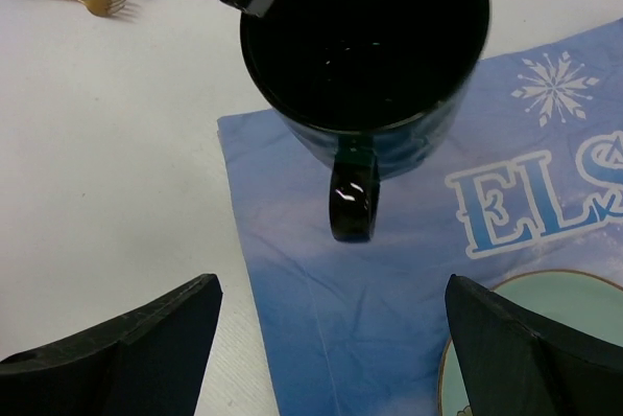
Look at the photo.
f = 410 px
In the camera image, which way does the gripper travel when it goes straight from the mug located at 367,86 over to the gold fork located at 105,4: right or left? Return JSON.
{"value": "left"}

Approaching the gold fork located at 105,4 to sweep it over to the mug located at 367,86: come at it from the left or right, in camera terms? Return JSON.
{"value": "left"}

A gripper starting at the camera moves straight at a fixed speed. Which of the gold fork located at 105,4 or the mug located at 367,86 takes less time to reach? Return JSON.
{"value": "the mug"}

If depth keying removed only the more distant of the gold fork located at 105,4 and the mug located at 367,86, would the mug located at 367,86 stay in the picture? Return JSON.
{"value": "yes"}

If the robot must leave behind whichever item appears nearer the top of the photo, which of the mug located at 367,86 or the gold fork located at 105,4 does it take? Return JSON.
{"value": "the mug"}

